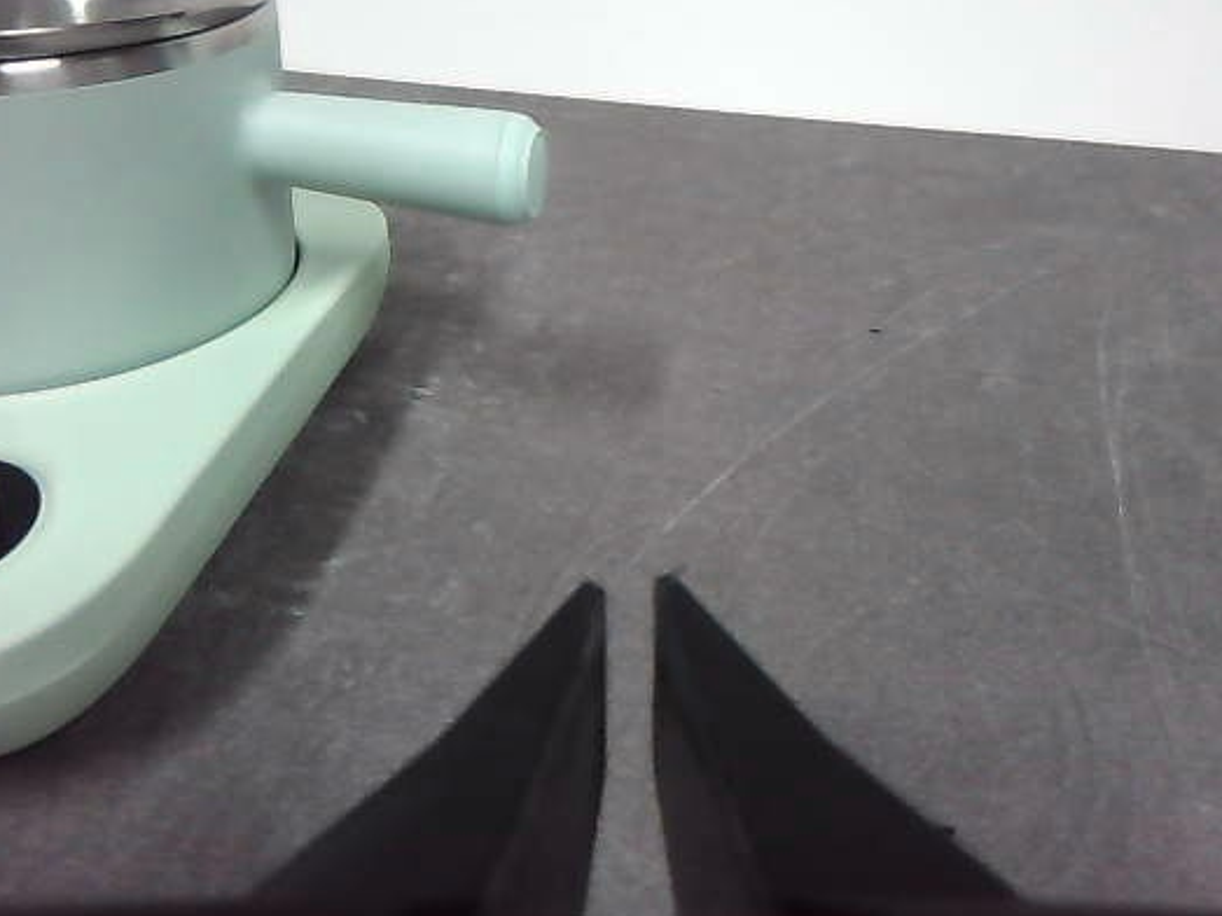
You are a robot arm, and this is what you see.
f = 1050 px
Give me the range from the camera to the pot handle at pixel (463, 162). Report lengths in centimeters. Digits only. 28.8
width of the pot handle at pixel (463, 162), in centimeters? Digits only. 2.8
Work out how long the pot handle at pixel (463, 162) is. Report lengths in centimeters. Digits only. 8.3
